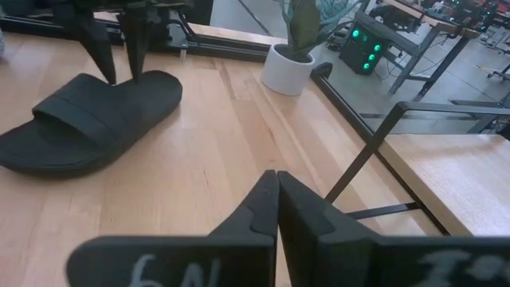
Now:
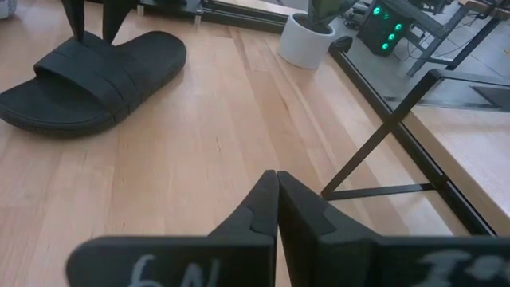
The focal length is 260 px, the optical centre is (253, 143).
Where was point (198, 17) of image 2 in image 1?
[183, 51]
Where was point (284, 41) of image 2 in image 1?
[266, 71]
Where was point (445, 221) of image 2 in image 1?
hidden
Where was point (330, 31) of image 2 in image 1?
[310, 59]
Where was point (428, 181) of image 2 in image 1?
[413, 200]
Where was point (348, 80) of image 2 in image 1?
[331, 105]
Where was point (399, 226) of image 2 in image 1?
hidden
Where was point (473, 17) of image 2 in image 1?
[445, 37]
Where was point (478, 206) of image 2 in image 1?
[452, 231]
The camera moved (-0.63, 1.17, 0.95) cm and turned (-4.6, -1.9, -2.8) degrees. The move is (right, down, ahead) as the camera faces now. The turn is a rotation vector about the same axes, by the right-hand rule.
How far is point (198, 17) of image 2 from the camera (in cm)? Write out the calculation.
In image 1: (183, 51)
Lens distortion: small
Corrected for the turn = (183, 51) rotated by (4.6, 1.9, 2.8) degrees = (195, 24)
Disparity in y = 24 - 17 = 7 px, too small to triangulate
Depth ~ 50.8 cm
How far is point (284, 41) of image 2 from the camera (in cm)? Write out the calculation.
In image 1: (266, 71)
Lens distortion: small
Corrected for the turn = (266, 71) rotated by (4.6, 1.9, 2.8) degrees = (279, 49)
Disparity in y = 49 - 41 = 8 px, too small to triangulate
Depth ~ 51.6 cm
